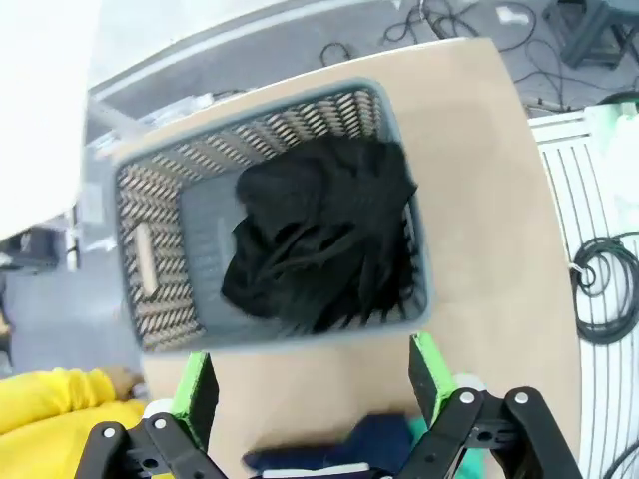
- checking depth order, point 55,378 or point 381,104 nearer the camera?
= point 381,104
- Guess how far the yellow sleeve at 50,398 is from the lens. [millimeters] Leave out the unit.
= 450
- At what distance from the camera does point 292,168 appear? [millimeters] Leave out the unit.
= 303
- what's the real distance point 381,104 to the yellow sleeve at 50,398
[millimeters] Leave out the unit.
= 655
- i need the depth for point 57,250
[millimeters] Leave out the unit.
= 1691
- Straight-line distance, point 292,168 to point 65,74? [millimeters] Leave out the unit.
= 663
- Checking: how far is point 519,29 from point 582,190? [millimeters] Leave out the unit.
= 1152
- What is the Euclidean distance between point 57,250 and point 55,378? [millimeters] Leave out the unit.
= 1585
